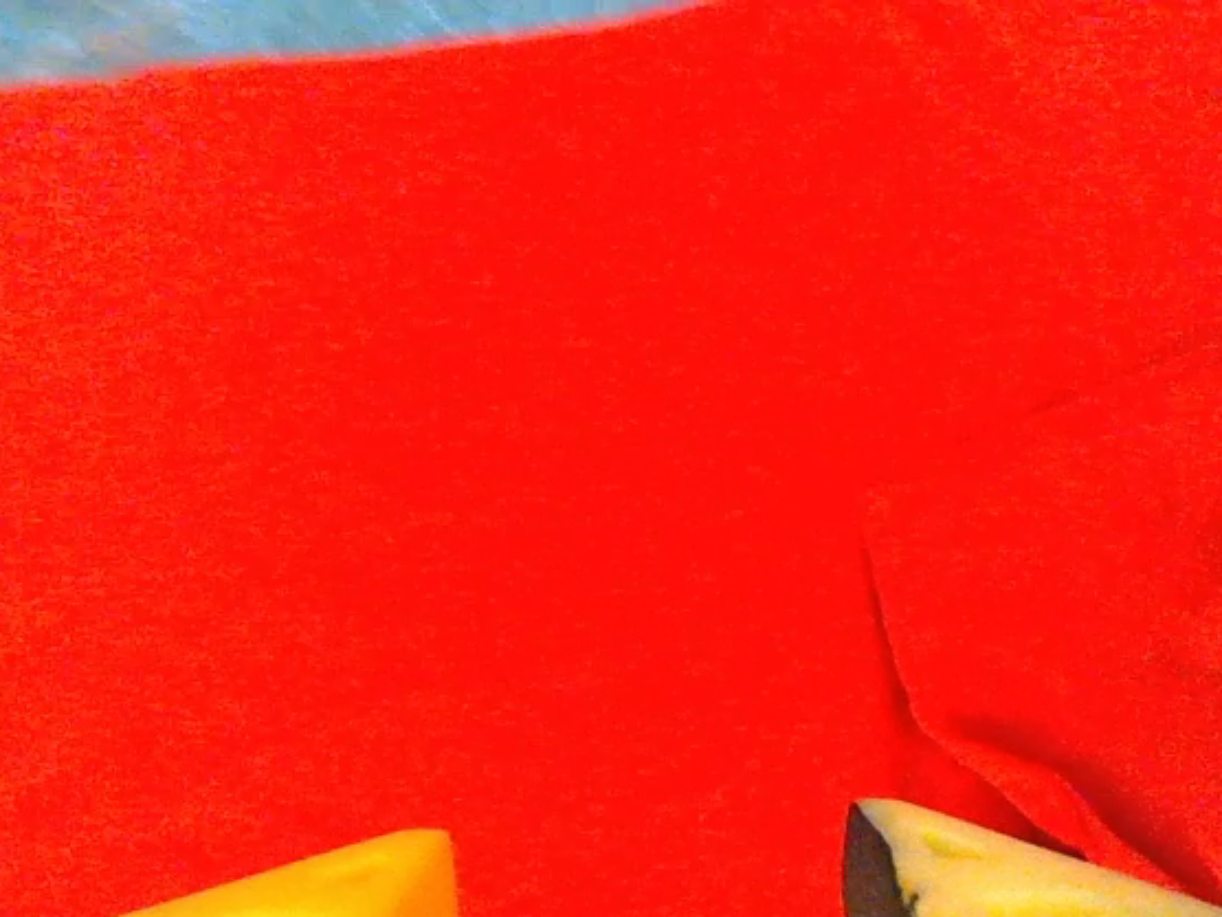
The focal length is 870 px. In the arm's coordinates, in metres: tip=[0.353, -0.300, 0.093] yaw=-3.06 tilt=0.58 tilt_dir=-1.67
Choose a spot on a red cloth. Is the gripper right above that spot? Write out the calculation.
Red cloth: at (429, 416)
Spot straight below the gripper: (605, 753)
Offset right in the picture ≈ -0.035 m
Offset up in the picture ≈ 0.068 m
Picture right, in the arm's axes = (cos(yaw), sin(yaw)) = (cos(-3.06), sin(-3.06)) = (-0.997, -0.082)
Picture up, in the arm's axes = (-sin(yaw), cos(yaw)) = (0.082, -0.997)
Move = offset right × picture right + offset up × picture up = -0.035 × (-0.997, -0.082) + 0.068 × (0.082, -0.997) = (0.040, -0.065) m
Goal = tip + move = (0.353, -0.300) + (0.040, -0.065) = (0.393, -0.365) m
Distance to move = √(0.040² + (-0.065)²) = 0.076 m
Lined up (within 0.02 m)? 0.076 ≥ 0.02, so no
